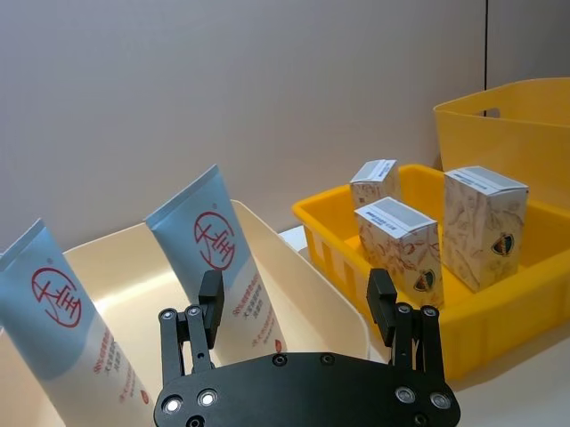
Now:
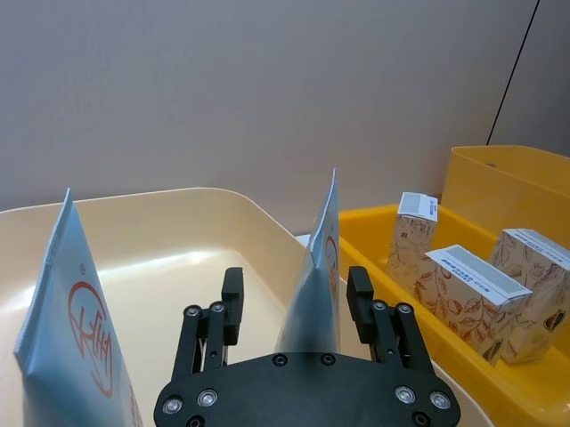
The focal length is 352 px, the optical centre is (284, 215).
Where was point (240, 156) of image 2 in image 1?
[227, 169]
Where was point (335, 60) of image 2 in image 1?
[284, 68]
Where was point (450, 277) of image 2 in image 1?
[370, 225]
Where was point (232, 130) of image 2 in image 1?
[213, 151]
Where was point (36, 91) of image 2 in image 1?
[65, 163]
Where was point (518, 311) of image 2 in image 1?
[431, 241]
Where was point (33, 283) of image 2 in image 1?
[97, 299]
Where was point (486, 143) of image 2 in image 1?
[482, 89]
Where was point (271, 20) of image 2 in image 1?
[215, 56]
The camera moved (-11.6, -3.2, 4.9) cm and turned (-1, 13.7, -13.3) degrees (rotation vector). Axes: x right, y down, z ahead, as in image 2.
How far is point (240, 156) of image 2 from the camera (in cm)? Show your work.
Match in image 1: (227, 169)
Lens distortion: small
Corrected for the turn = (227, 169) rotated by (1, -13.7, 13.3) degrees = (150, 137)
Disparity in x = 150 − 240 = -90 px
Pixels from centre = 150 − 284 = -134 px
Depth = (focal length × move right − pixels from centre × move ahead) ÷ disparity = (352 × (-11.6) − (-134) × 4.9) ÷ (-90) = (-4083.2 − (-656.6)) ÷ (-90) = -3426.6 ÷ (-90) = 38.1 cm
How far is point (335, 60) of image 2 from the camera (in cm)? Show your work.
Match in image 1: (284, 68)
Lens distortion: small
Corrected for the turn = (284, 68) rotated by (1, -13.7, 13.3) degrees = (235, 52)
Disparity in x = 235 − 335 = -100 px
Pixels from centre = 235 − 284 = -49 px
Depth = (focal length × move right − pixels from centre × move ahead) ÷ disparity = (352 × (-11.6) − (-49) × 4.9) ÷ (-100) = (-4083.2 − (-240.1)) ÷ (-100) = -3843.1 ÷ (-100) = 38.4 cm
